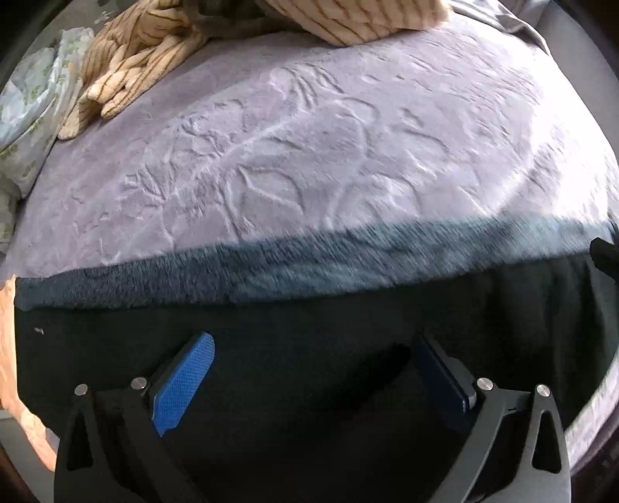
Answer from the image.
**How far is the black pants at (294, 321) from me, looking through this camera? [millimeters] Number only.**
123

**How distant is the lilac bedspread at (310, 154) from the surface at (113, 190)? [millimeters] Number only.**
169

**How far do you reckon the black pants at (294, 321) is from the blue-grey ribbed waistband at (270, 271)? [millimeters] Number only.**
29

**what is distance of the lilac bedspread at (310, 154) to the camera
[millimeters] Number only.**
134

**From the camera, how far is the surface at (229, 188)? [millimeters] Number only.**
137

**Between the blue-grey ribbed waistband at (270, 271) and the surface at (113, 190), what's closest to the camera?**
blue-grey ribbed waistband at (270, 271)

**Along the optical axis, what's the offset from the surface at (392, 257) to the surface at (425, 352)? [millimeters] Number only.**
-24

